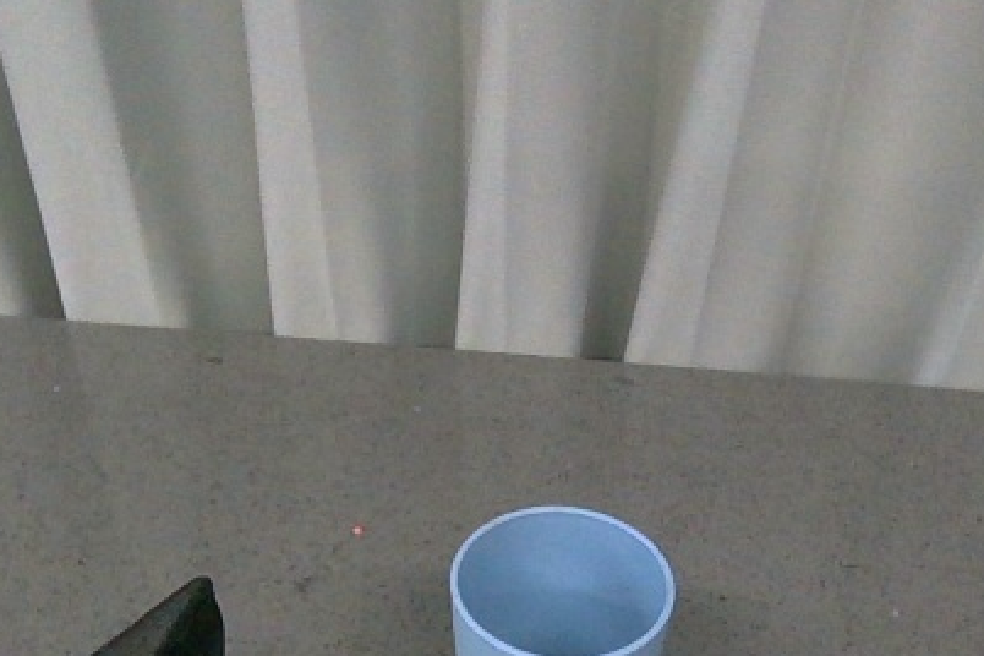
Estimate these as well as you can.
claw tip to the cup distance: 288 mm
